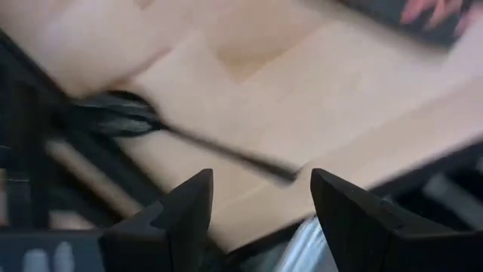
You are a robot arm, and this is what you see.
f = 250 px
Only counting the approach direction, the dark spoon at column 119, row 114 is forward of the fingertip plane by 7 cm.
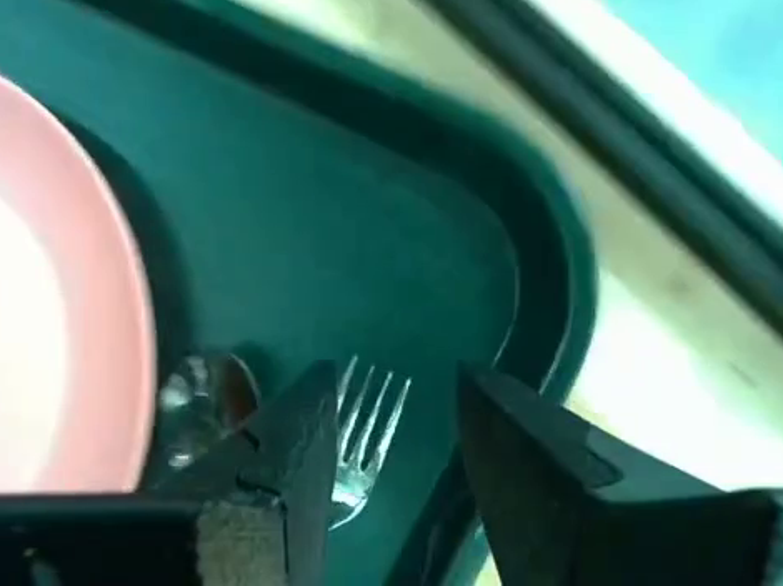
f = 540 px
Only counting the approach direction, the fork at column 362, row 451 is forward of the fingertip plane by 6 cm.
